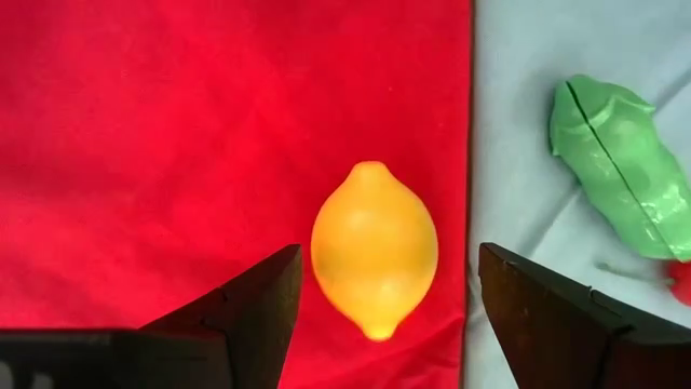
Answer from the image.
Can I get the width of the yellow lemon?
Approximately 4.5 centimetres
Estimate the distance from the camera to the red cloth seen at (162,129).
Approximately 12.4 centimetres
Between the red cloth seen at (162,129) and the yellow lemon seen at (376,249), what's the distance?
Approximately 8.7 centimetres
Check which of the yellow lemon and the blue cloth seen at (518,65) is farther from the camera.
The blue cloth
